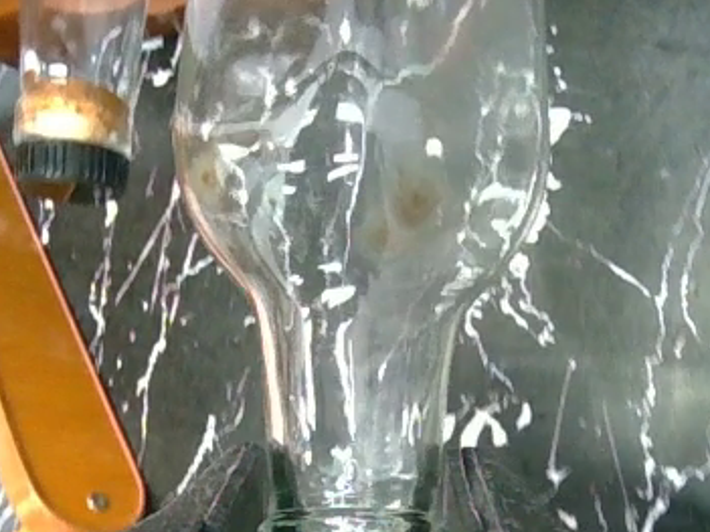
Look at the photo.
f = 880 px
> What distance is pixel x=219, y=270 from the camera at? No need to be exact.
273 millimeters
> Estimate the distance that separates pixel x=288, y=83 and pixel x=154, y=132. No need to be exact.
162 millimeters
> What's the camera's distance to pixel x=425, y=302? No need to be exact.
144 millimeters
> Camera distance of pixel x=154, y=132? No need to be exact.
297 millimeters
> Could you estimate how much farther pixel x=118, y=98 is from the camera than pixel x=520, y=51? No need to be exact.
79 millimeters
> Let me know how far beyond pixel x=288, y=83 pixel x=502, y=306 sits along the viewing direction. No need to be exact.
72 millimeters
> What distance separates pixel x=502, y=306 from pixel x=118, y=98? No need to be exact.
111 millimeters
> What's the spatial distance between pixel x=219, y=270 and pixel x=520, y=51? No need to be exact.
144 millimeters
